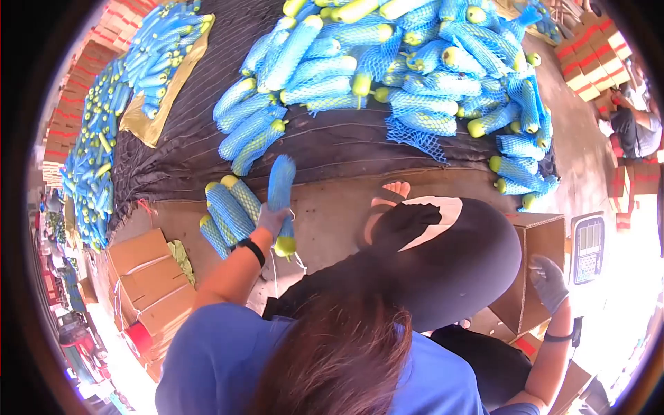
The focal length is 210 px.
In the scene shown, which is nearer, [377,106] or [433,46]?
[433,46]

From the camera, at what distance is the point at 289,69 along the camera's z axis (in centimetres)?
51.8

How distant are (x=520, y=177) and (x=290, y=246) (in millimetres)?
816

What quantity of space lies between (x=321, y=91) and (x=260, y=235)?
475 millimetres

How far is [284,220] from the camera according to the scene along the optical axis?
54.2cm

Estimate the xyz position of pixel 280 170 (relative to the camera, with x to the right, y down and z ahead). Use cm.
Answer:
(-20.2, -11.9, 57.9)

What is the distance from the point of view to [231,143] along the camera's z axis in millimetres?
609

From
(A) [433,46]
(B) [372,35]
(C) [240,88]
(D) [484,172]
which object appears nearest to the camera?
(A) [433,46]

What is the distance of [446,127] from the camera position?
24.42 inches

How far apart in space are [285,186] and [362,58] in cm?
46.9

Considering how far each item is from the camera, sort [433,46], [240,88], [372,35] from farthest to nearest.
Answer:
1. [240,88]
2. [372,35]
3. [433,46]

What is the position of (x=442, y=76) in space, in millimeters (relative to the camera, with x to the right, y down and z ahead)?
(266, -393, 482)

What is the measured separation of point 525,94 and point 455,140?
367 mm

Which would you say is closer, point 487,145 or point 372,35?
point 372,35

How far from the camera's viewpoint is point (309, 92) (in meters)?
0.600

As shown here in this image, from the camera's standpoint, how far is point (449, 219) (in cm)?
22.3

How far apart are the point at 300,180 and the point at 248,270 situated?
1.201 ft

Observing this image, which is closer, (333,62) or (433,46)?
(433,46)

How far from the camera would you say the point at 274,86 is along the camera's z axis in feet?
1.756

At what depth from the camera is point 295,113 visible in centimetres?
68.3

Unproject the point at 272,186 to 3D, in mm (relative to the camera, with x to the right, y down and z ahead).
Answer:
(-223, -72, 577)

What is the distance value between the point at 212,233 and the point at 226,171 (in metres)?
0.239

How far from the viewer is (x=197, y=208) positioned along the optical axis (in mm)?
714
